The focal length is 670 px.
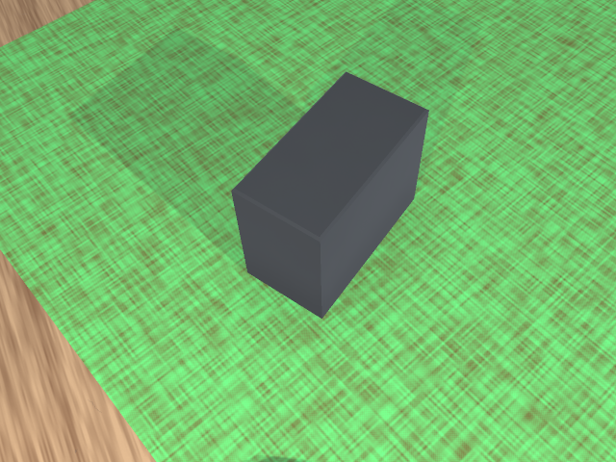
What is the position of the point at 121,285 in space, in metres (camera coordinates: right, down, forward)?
(-0.102, 0.030, 0.371)

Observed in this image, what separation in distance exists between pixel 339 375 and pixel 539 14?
31.4 cm

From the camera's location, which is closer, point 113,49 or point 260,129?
point 260,129

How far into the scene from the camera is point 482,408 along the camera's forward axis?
0.326 m

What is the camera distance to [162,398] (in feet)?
1.095

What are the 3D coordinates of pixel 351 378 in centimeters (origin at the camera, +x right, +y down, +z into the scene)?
(2.2, 7.4, 33.7)

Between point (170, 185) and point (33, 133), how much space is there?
104 mm

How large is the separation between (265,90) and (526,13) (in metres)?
0.202

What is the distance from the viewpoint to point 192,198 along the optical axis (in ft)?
1.322

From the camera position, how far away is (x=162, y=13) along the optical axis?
1.641ft

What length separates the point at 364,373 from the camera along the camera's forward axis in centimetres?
33.8

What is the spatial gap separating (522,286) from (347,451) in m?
0.131

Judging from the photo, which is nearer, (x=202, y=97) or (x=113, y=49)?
(x=202, y=97)

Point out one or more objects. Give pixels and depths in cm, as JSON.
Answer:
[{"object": "block", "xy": [330, 192], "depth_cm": 30.7}]

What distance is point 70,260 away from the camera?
38.1cm

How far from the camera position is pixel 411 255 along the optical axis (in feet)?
1.235

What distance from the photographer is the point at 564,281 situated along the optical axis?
364 mm
